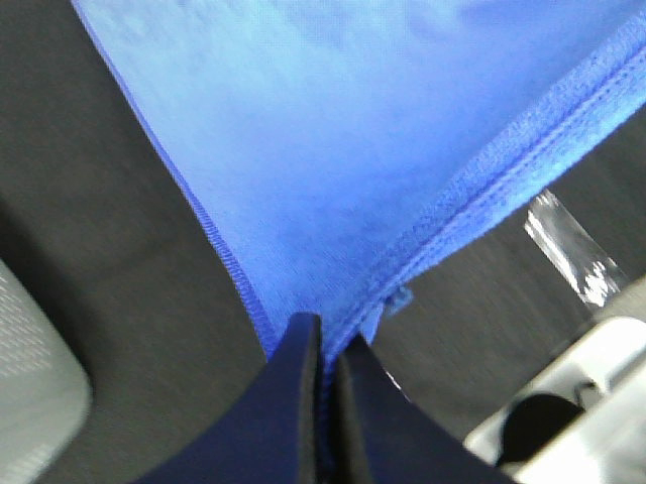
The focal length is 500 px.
Now find how far the surface at (x=565, y=369) is from the surface at (x=184, y=246). -> around 0.340 meters
Say the depth of the surface at (x=67, y=18). -> around 0.479 meters
camera to the surface at (x=565, y=369) distance pls -> around 0.418 meters
